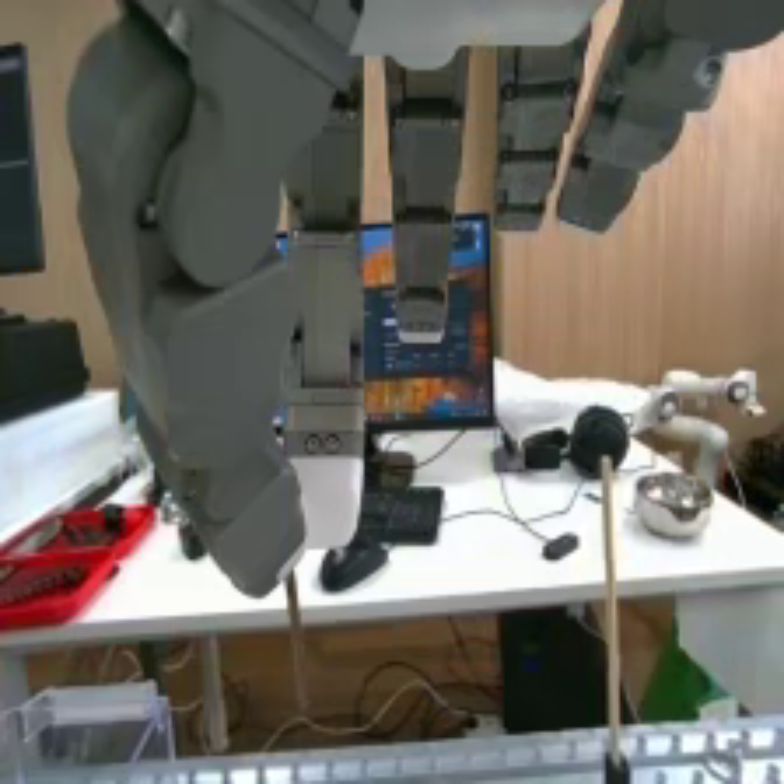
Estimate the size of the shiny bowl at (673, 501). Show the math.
True size ≈ 9.8 cm
Edges: (673, 474), (673, 537)
Size in pixels = 537 - 474 = 63 px
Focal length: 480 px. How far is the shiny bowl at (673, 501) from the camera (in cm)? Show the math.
Distance = focal length · true size / size in pixels = 480 · 9.8 / 63 = 74.7 cm
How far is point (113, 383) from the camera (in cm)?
263.8
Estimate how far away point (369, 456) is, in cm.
105.8
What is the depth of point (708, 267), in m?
2.531
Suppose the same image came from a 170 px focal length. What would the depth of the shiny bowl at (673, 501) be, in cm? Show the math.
Distance = focal length · true size / size in pixels = 170 · 9.8 / 63 = 26.4 cm
